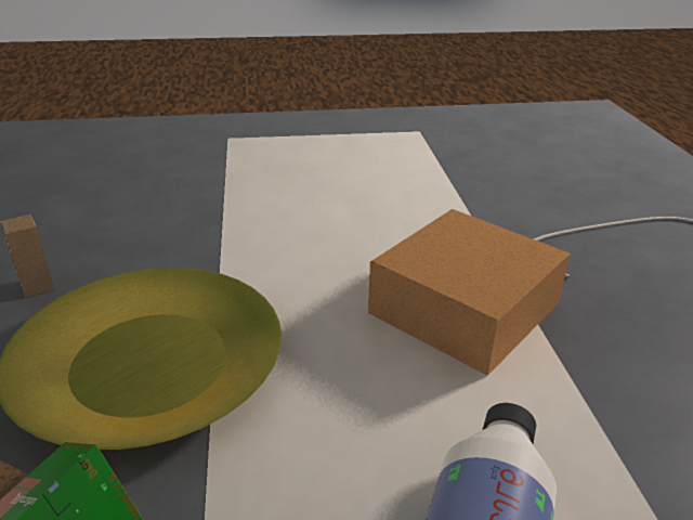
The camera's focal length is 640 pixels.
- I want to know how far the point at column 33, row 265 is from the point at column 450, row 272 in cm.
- ~34.2 centimeters
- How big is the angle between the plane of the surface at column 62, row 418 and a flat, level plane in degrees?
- ~25°
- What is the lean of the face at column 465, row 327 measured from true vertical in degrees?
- ~0°
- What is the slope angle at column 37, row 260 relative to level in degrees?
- ~90°
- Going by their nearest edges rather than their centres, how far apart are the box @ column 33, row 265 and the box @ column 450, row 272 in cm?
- ~27.0 centimeters
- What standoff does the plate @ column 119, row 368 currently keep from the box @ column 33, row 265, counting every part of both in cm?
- ~4.4 centimeters
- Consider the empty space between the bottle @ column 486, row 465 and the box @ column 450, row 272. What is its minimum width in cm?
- ~6.9 centimeters
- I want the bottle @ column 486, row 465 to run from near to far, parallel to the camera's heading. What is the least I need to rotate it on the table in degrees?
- ~21°
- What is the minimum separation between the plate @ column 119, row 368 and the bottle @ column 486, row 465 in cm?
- ~13.1 centimeters
